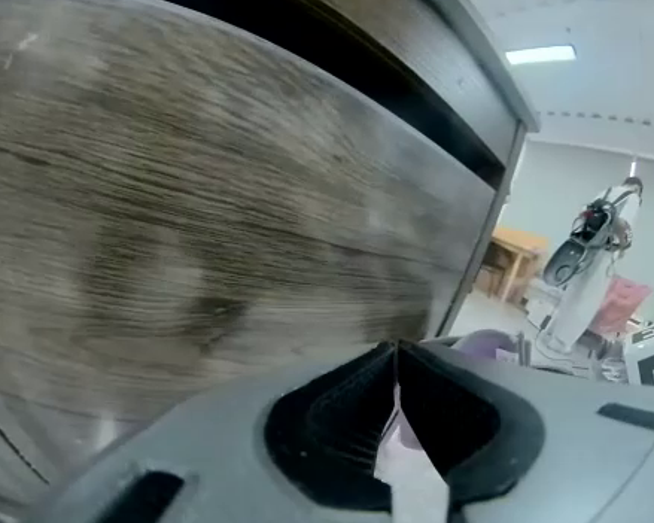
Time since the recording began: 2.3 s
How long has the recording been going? 2.3 seconds
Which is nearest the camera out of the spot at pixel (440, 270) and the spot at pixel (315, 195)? the spot at pixel (315, 195)
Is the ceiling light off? No, it's lit.
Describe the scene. A large wooden surface with a dark gap along its upper edge fills much of the view, and a grey and black gripper is at the bottom. On the right is a bright room with pale walls, a lit ceiling light, a light wooden piece of furniture and some white and black equipment.
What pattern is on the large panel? It has a streaky wood-grain pattern.
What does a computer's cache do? It keeps frequently used data close at hand so it can be accessed faster.
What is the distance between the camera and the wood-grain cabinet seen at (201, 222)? 8.6 cm
